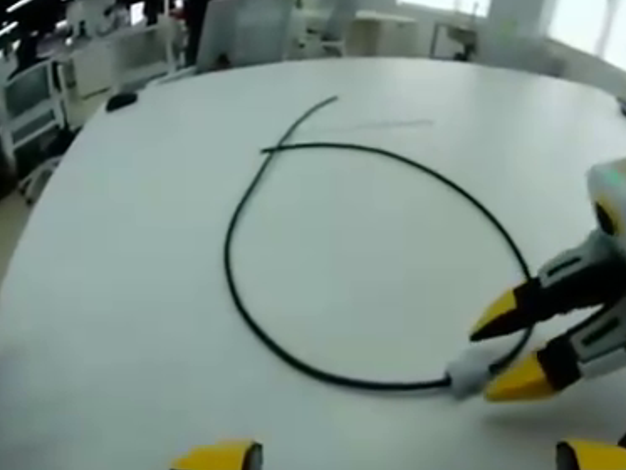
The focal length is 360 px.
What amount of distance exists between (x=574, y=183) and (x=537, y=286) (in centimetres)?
39.7

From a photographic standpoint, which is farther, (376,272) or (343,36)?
(343,36)

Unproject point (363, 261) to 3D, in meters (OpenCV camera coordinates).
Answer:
(0.047, 0.024, 0.332)

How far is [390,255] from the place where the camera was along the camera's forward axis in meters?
0.335

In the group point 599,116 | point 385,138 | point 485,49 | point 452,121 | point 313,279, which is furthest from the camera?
point 485,49

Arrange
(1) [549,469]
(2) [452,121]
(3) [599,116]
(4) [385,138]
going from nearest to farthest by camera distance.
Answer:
(1) [549,469] < (4) [385,138] < (2) [452,121] < (3) [599,116]

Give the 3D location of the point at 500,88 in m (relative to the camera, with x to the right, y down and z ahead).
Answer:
(0.550, -0.486, 0.937)

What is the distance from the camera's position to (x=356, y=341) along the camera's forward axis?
26.1 cm

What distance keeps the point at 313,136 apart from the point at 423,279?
0.336 m

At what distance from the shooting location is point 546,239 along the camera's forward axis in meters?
0.352

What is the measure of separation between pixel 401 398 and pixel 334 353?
0.061m

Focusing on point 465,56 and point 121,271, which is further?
point 465,56

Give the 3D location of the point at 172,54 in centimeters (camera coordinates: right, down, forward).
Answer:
(-106.8, -127.1, 215.3)

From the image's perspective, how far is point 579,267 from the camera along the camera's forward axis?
185 mm

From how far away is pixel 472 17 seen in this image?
268.8cm

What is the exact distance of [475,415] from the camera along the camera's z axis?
20.3cm

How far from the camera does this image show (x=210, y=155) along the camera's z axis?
52.5 cm

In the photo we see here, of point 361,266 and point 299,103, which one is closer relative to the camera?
point 361,266

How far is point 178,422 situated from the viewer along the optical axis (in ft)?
0.704

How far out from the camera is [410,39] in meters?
3.043

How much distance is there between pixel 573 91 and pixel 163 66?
7.938ft

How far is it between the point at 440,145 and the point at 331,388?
0.446 m

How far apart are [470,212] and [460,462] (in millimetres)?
293
